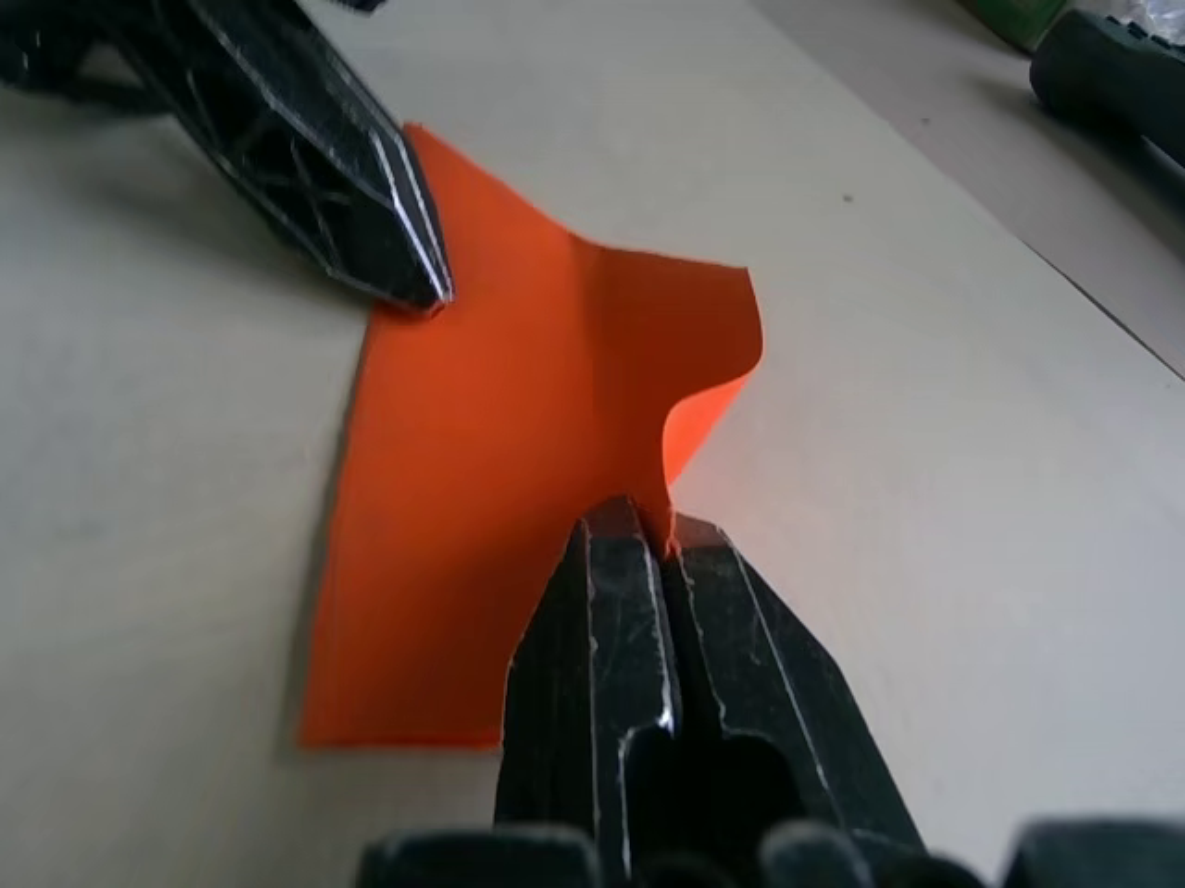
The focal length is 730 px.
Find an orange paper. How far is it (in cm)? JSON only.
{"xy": [582, 365], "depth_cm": 13.3}
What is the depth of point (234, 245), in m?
0.123
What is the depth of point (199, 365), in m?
0.107
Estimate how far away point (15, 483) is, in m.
0.089
